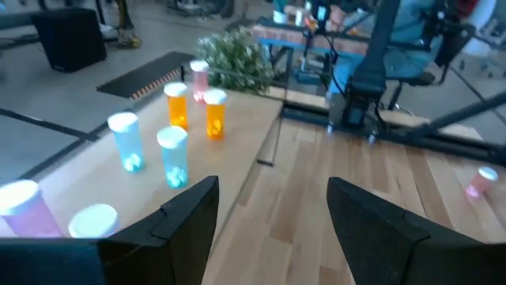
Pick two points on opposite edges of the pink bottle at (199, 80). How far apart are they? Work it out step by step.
Real size: about 6.6 cm
Edge pixels: (199, 60), (199, 101)
Apparent size = 101 - 60 = 41 px
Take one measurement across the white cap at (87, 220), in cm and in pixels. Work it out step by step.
Real size: about 2.9 cm
Edge pixels: (71, 220), (118, 220)
Apparent size = 118 - 71 = 47 px
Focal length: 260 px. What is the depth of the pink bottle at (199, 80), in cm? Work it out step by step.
Depth = focal length * real size / apparent size = 260 * 6.6 / 41 = 41.9 cm
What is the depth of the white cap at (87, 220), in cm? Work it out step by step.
Depth = focal length * real size / apparent size = 260 * 2.9 / 47 = 16.0 cm
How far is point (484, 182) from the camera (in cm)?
49.1
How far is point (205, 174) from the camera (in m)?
0.292
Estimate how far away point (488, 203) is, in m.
0.506
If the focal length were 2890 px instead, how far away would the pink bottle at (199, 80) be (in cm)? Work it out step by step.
Depth = focal length * real size / apparent size = 2890 * 6.6 / 41 = 465.2 cm
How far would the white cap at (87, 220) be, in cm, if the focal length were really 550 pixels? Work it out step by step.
Depth = focal length * real size / apparent size = 550 * 2.9 / 47 = 33.9 cm
